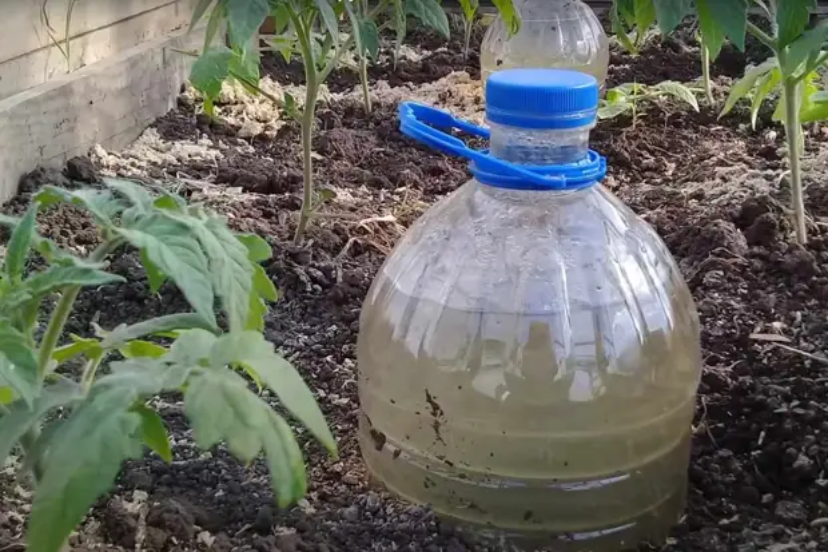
Could you work out the distance between the plant stem seen at column 306, row 126 and the blue bottle cap seen at column 541, row 98 in cm?

distance from the plant stem seen at column 306, row 126 to the blue bottle cap seen at column 541, row 98 is roughly 44.5 cm

Which one is less deep in the scene, the plant stem seen at column 306, row 126 or the blue plastic clip?

Between the plant stem seen at column 306, row 126 and the blue plastic clip, the one more in the foreground is the blue plastic clip.

Order the bottle neck seen at column 538, row 145 and the green leaf seen at column 245, row 428 by distance to the camera: which is closest?

When the bottle neck seen at column 538, row 145 and the green leaf seen at column 245, row 428 are compared by distance to the camera, the closer is the green leaf.

How far is the blue bottle cap from where the picture was taken in cm?

The camera is separated from the blue bottle cap by 71.2 cm.

depth of point column 557, row 334 relative to point column 28, row 382, how much more
Measure in cm.

The depth gap between point column 28, row 382 and the farther point column 557, row 334 is 16.3 cm.

How far is point column 805, row 262 from me, looking through this camera in cm?

The distance from the camera to point column 805, row 262 is 105.9 cm.

How long would a straight line from the blue plastic clip seen at column 488, row 163 to the bottle neck seen at column 538, row 145 be in cm?

Measured in 3D, the distance from the blue plastic clip seen at column 488, row 163 to the bottle neck seen at column 538, row 145 is 2.6 cm.

Need depth of point column 383, row 366 from the camera. Measure in cm.

From where the picture was taken, point column 383, row 366 is about 79.5 cm away.

